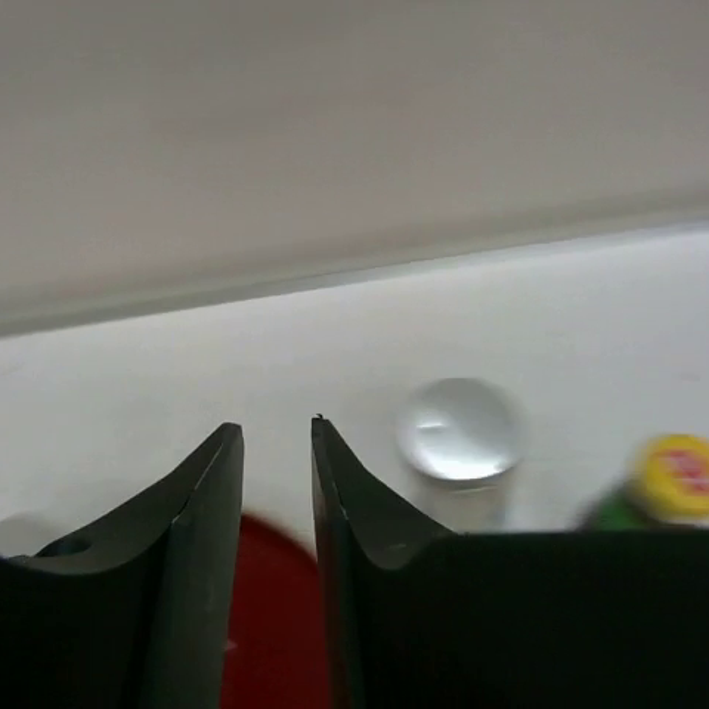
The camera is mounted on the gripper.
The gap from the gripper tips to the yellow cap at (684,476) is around 16.9 centimeters.
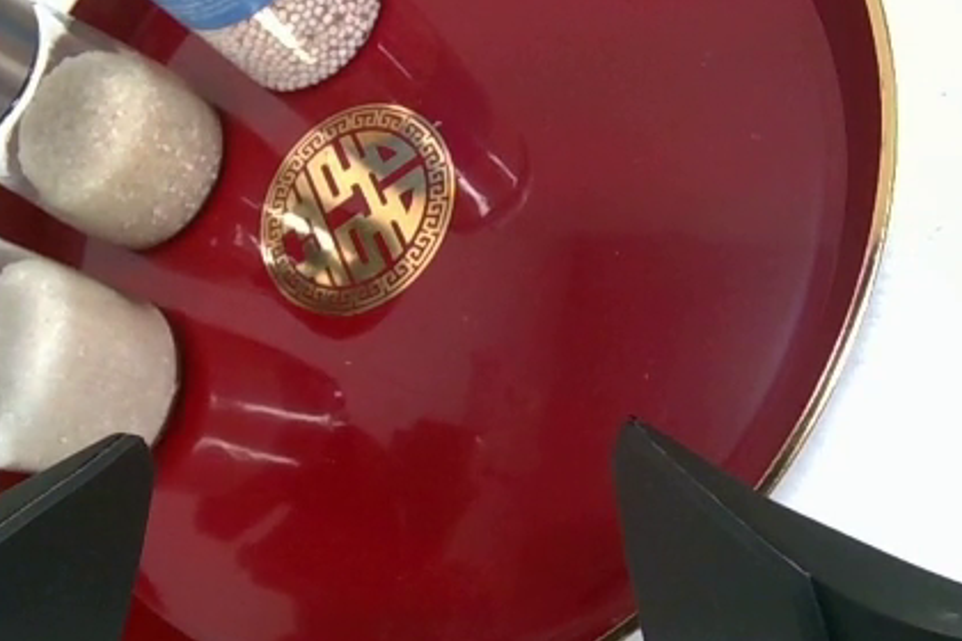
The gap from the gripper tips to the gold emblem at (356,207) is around 14.5 centimeters.
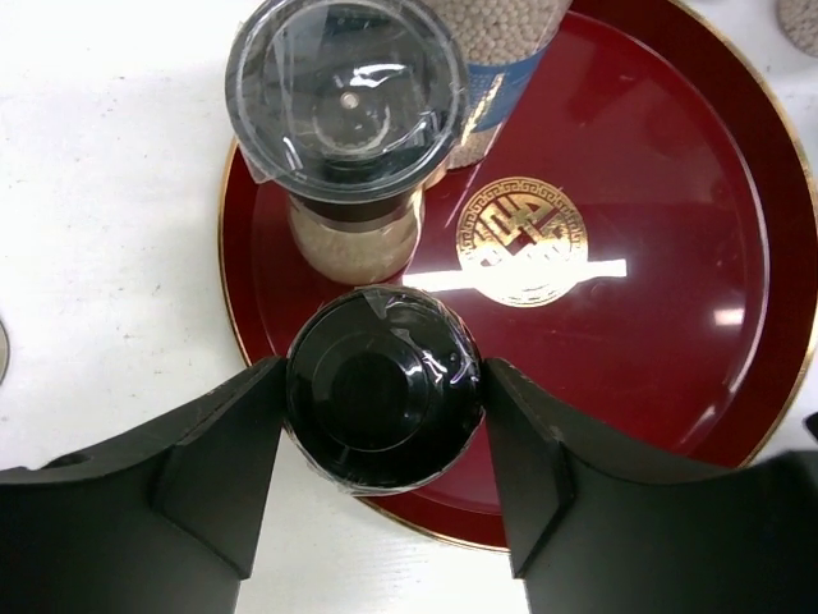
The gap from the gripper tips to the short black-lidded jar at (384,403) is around 2.4 centimeters.
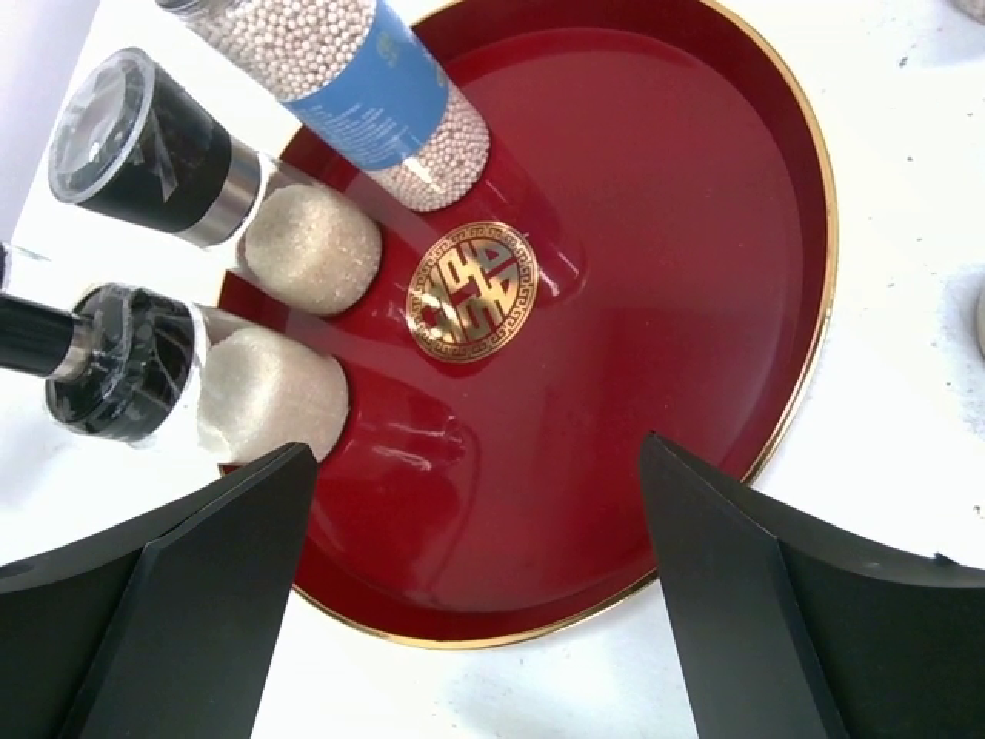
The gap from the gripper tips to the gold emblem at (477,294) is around 14.1 centimeters.
